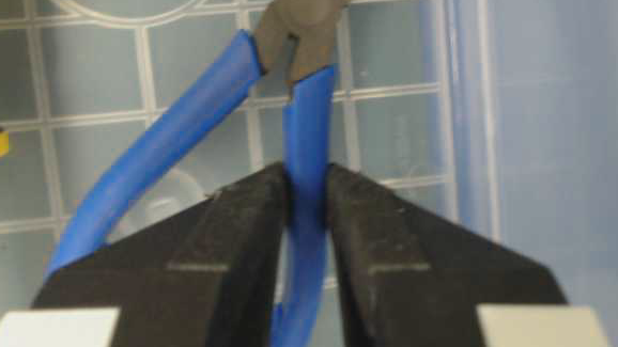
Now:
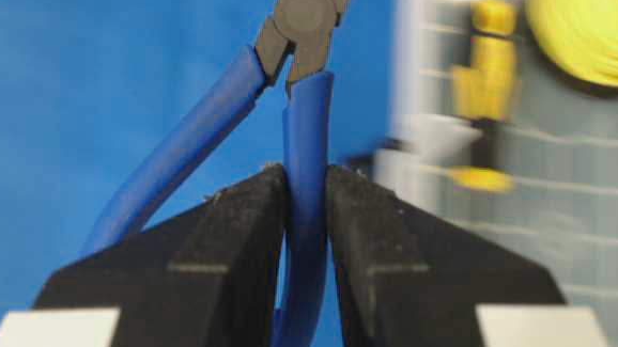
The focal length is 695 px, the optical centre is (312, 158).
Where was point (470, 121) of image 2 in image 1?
out of view
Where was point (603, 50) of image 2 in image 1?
out of view
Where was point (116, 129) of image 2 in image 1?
out of view
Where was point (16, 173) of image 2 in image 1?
out of view
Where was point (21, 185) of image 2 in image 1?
out of view
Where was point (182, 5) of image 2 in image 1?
out of view
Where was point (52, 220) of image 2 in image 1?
out of view
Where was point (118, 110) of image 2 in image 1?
out of view
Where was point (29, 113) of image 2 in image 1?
out of view
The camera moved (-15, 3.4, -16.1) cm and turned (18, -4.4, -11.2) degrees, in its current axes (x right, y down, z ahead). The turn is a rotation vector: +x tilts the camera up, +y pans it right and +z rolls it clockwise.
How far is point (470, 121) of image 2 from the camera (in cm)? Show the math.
Same point in image 1: out of view, so can't triangulate
Estimated depth ~ 32.7 cm
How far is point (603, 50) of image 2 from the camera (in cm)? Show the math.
Same point in image 1: out of view, so can't triangulate
Estimated depth ~ 31.8 cm
